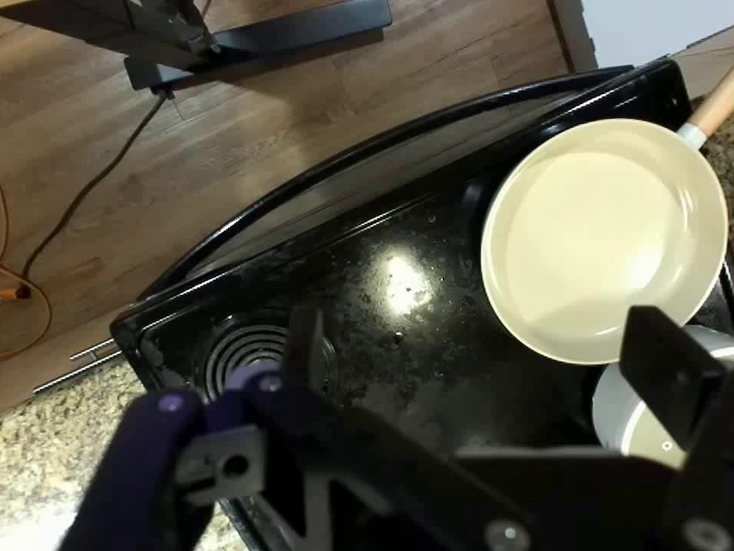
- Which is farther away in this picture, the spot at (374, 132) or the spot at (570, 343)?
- The spot at (374, 132)
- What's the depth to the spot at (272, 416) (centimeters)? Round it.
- 10 centimeters
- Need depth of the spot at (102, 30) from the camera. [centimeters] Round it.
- 85 centimeters
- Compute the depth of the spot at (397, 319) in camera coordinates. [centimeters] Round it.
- 71 centimeters
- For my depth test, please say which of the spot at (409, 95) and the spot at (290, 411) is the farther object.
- The spot at (409, 95)
